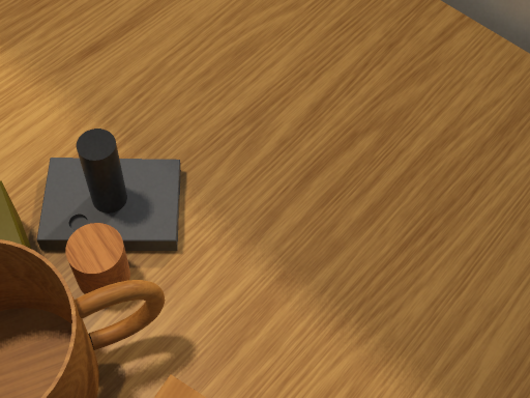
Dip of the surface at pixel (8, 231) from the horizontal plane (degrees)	0
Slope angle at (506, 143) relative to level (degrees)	0
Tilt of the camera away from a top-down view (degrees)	31
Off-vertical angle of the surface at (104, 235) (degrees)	90
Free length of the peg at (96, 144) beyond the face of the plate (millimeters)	57
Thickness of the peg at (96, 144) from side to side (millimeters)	21
